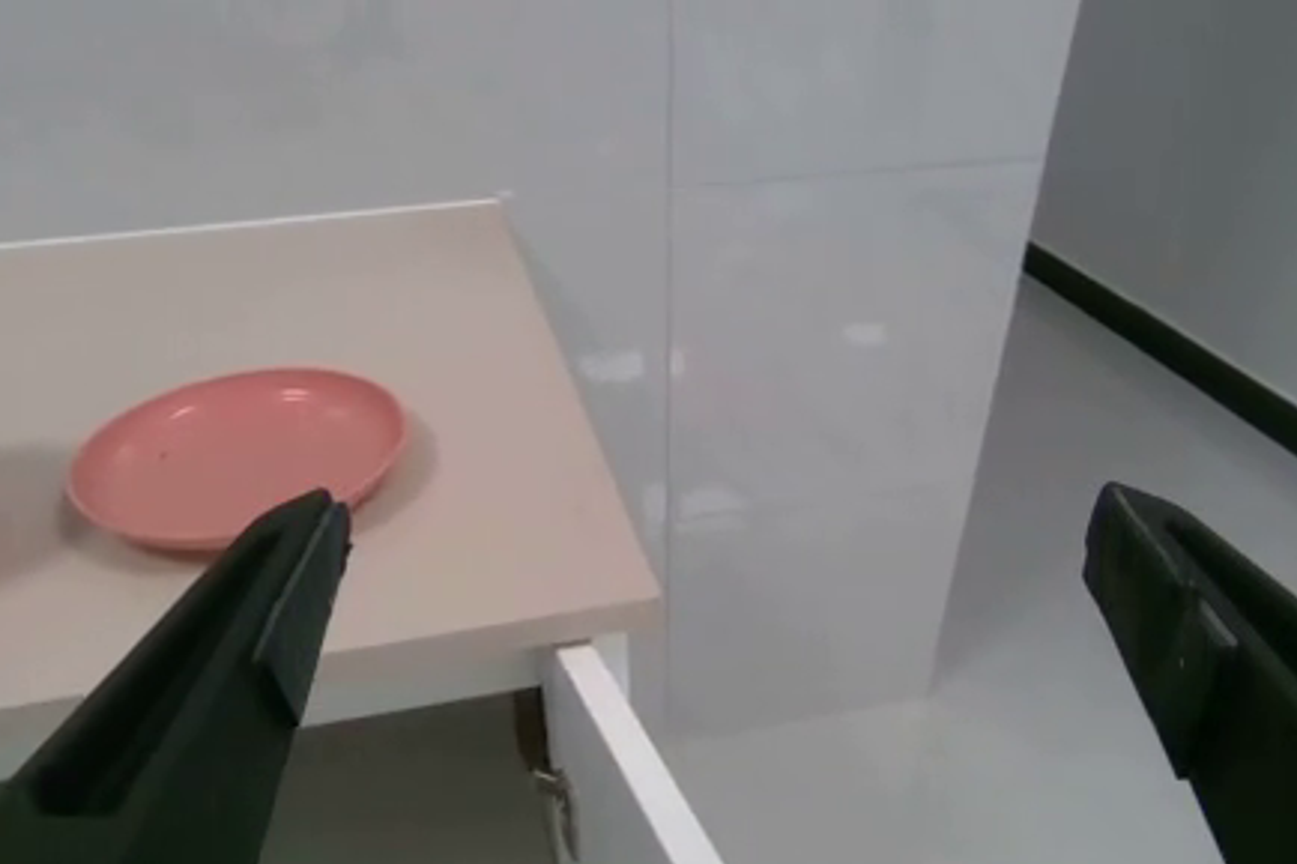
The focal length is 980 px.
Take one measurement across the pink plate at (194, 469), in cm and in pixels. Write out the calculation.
Real size ≈ 16.3 cm
Endpoints: (76, 506), (398, 406)
Apparent size = √((398 − 76)² + (506 − 406)²) = 337 px
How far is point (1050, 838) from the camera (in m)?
1.16
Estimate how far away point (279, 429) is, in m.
0.54
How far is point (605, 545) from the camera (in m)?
0.46
